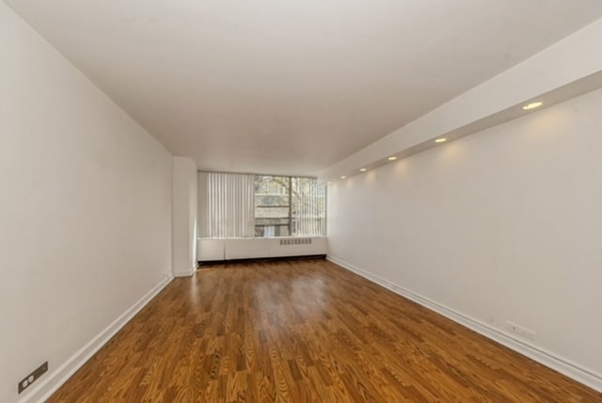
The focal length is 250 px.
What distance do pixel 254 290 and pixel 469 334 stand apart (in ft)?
10.3

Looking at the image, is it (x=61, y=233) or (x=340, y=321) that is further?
(x=340, y=321)

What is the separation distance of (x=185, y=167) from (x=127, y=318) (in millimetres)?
3169

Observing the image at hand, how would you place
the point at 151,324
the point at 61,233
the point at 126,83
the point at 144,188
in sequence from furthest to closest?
1. the point at 144,188
2. the point at 151,324
3. the point at 126,83
4. the point at 61,233

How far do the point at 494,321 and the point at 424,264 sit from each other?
1.09m

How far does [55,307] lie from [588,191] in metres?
4.25

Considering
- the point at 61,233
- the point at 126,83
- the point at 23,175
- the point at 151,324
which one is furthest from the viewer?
the point at 151,324

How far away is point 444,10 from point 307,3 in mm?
844

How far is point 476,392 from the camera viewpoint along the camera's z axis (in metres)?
1.85

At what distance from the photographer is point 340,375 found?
80.1 inches

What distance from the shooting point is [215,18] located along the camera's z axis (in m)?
1.54

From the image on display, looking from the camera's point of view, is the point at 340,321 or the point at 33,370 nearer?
the point at 33,370

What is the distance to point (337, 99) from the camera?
264 cm

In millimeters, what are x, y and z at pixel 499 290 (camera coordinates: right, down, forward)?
(2108, 946, 2617)

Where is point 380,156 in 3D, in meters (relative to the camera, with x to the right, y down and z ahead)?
(1.34, -0.76, 4.16)

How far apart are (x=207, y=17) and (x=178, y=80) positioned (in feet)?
2.92

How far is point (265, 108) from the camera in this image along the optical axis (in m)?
2.85

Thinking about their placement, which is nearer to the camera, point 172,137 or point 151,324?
point 151,324

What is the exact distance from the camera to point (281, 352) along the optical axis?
7.75 feet

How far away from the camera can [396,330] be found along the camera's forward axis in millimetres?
2820

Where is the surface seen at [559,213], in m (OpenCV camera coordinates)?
(2.26, 0.10, 2.15)

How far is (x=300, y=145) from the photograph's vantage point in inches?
173

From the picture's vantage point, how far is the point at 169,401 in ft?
5.72
